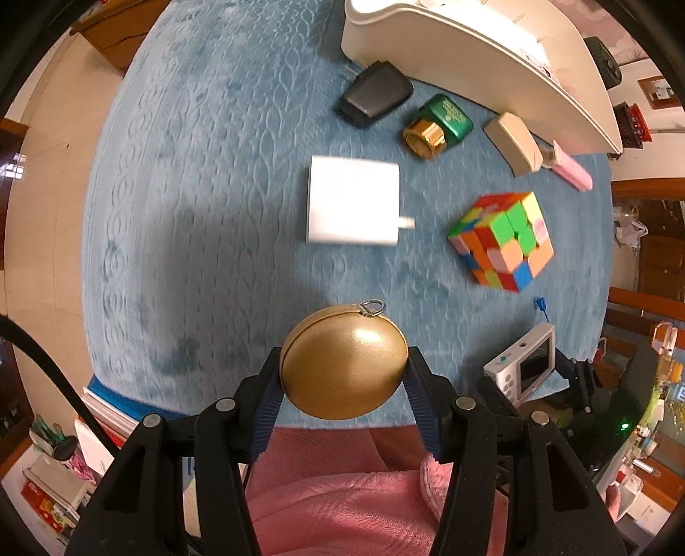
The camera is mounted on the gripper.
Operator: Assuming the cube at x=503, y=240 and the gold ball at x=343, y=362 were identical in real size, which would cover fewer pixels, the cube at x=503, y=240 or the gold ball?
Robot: the cube
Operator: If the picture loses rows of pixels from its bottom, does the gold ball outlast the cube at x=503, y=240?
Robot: no
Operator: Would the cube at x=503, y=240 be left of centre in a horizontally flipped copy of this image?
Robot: yes
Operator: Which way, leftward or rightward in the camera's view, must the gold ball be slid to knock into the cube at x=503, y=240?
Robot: rightward
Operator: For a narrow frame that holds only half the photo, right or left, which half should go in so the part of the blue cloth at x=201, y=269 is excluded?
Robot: right
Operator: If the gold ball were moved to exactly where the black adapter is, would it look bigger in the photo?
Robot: no
